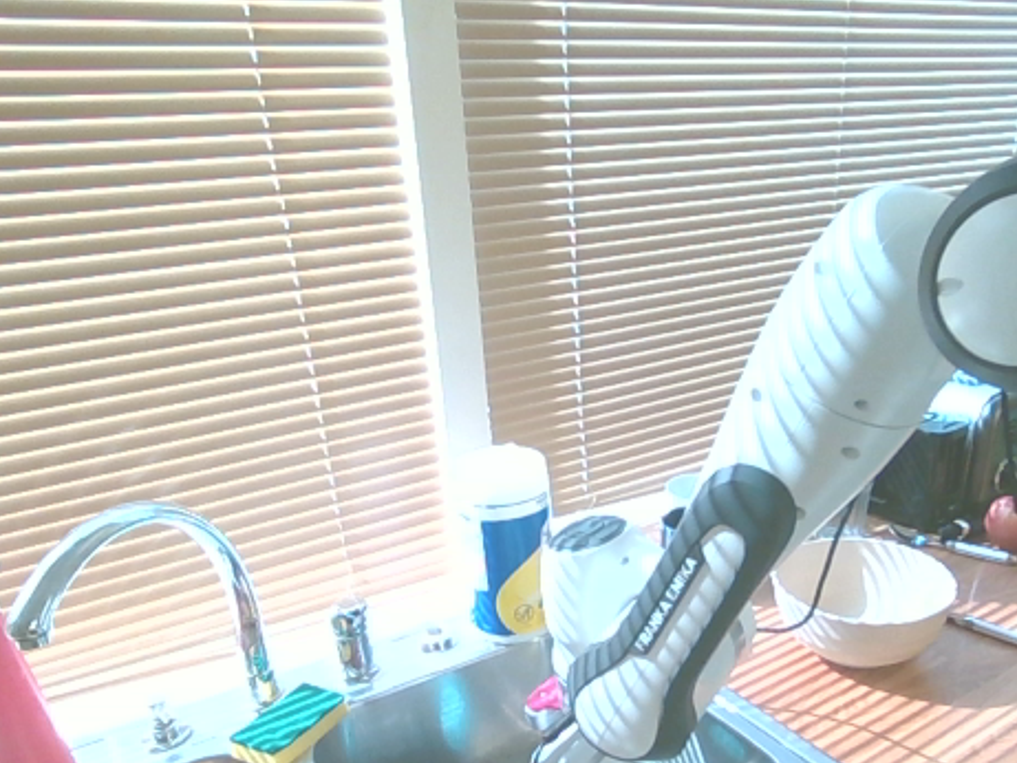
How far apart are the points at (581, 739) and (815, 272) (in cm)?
44.3
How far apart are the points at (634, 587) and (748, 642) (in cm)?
10.0
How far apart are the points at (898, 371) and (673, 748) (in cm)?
29.6
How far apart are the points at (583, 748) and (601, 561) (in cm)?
17.7
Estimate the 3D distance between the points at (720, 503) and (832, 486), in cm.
6.7
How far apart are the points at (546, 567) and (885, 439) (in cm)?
29.8
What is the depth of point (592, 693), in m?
0.61
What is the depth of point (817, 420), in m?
0.50
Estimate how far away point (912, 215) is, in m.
0.45
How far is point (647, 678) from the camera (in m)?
0.59
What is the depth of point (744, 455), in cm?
52.3
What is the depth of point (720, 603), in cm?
54.2
